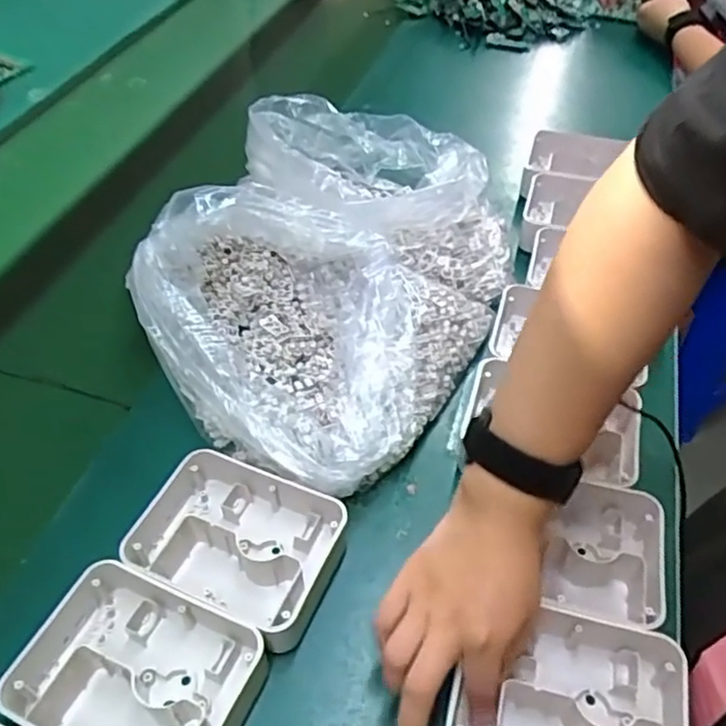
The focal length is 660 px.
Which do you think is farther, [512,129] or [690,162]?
[512,129]

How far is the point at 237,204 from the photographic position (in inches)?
21.16

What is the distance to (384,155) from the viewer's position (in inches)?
30.11

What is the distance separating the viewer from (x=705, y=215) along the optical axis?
0.913ft

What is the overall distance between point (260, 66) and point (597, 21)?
0.562 m

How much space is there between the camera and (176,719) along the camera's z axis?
38.4cm

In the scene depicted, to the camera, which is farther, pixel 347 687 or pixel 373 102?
pixel 373 102

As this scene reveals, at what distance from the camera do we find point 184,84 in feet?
3.555

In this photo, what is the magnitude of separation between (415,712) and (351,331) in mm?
288

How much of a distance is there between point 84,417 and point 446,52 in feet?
2.511

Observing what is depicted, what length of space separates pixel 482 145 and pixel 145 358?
0.700 metres

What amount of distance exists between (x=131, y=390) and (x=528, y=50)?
32.14 inches

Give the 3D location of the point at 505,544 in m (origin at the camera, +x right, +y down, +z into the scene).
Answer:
(0.081, 0.103, 0.376)

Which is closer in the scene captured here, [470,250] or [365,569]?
[365,569]

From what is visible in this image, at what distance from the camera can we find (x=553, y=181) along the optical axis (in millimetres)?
713

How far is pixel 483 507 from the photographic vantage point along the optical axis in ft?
1.273

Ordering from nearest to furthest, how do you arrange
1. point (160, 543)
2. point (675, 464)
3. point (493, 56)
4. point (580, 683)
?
1. point (580, 683)
2. point (160, 543)
3. point (675, 464)
4. point (493, 56)

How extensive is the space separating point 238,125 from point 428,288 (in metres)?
0.467

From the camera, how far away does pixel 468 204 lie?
0.636m

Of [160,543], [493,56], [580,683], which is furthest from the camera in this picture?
[493,56]

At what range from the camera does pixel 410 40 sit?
3.355 ft

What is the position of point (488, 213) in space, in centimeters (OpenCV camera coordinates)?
(12.8, -15.3, 67.5)

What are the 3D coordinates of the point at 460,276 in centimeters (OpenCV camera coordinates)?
(9.2, -8.1, 62.2)
